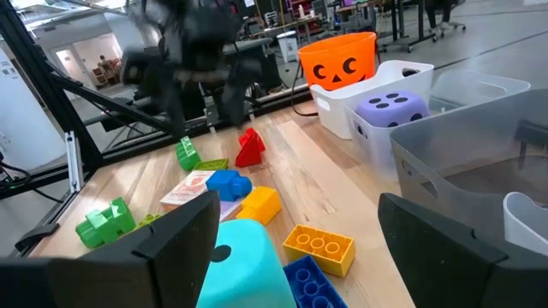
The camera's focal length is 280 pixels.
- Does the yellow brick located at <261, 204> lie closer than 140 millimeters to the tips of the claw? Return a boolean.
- false
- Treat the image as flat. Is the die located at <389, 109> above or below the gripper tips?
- above
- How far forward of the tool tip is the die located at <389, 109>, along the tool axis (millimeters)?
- ~266 millimeters
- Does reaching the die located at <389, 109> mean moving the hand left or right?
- right
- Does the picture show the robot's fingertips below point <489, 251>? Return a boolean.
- false
